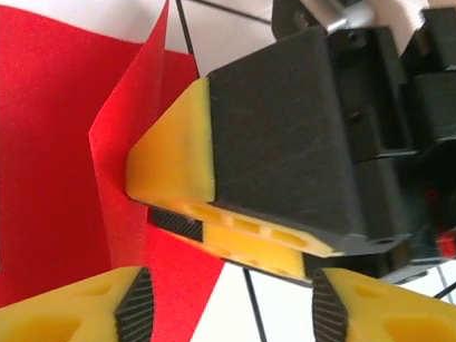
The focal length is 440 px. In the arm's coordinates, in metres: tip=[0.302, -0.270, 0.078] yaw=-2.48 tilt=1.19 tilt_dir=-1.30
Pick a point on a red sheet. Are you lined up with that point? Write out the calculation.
Red sheet: at (70, 225)
Spot straight below the gripper: (76, 324)
Gap right in the image ≈ -0.008 m
Gap up in the image ≈ 0.030 m
Image right, in the arm's axes = (cos(yaw), sin(yaw)) = (cos(-2.48), sin(-2.48)) = (-0.789, -0.614)
Image up, in the arm's axes = (-sin(yaw), cos(yaw)) = (0.614, -0.789)
Move = gap right × image right + gap up × image up = -0.008 × (-0.789, -0.614) + 0.030 × (0.614, -0.789) = (0.025, -0.019) m
New position = tip + move = (0.302, -0.270) + (0.025, -0.019) = (0.327, -0.289) m
Length of the move = √(0.025² + (-0.019)²) = 0.031 m
Lined up (within 0.02 m)? 0.031 ≥ 0.02, so no
